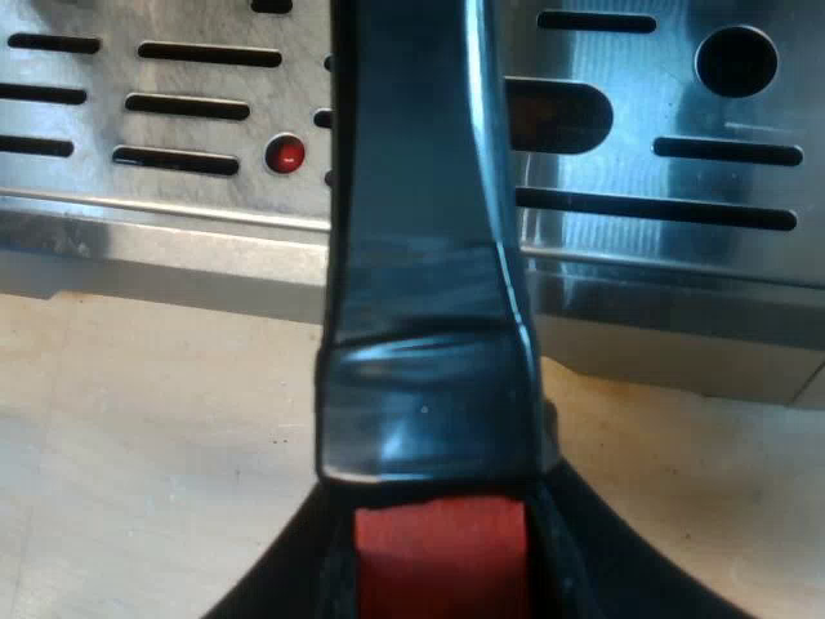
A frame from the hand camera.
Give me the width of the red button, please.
approximately 11 millimeters
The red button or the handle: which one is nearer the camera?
the handle
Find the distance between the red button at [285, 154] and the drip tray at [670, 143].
approximately 98 millimeters
